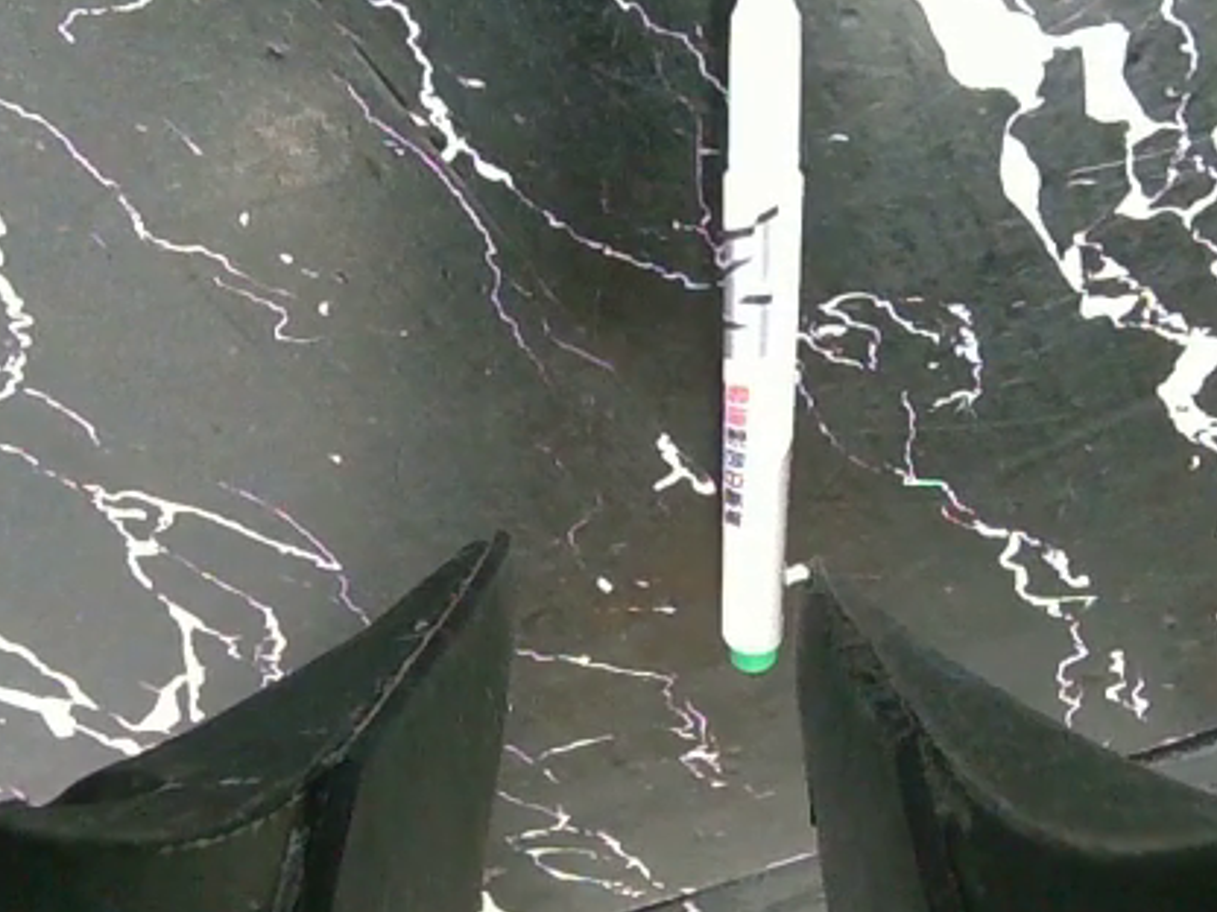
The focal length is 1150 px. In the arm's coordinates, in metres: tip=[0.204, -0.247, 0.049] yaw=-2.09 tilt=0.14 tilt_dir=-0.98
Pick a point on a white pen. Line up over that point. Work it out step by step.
White pen: at (759, 258)
Spot straight below the gripper: (639, 392)
Error right in the picture ≈ 0.015 m
Error up in the picture ≈ 0.030 m
Picture right, in the arm's axes = (cos(yaw), sin(yaw)) = (cos(-2.09), sin(-2.09)) = (-0.496, -0.868)
Picture up, in the arm's axes = (-sin(yaw), cos(yaw)) = (0.868, -0.496)
Move = error right * picture right + error up * picture up = 0.015 * (-0.496, -0.868) + 0.030 * (0.868, -0.496) = (0.019, -0.028) m
Goal = tip + move = (0.204, -0.247) + (0.019, -0.028) = (0.223, -0.275) m
Length of the move = sqrt(0.019^2 + (-0.028)^2) = 0.034 m
Lined up before the move (within 0.02 m)? 0.034 >= 0.02, so no
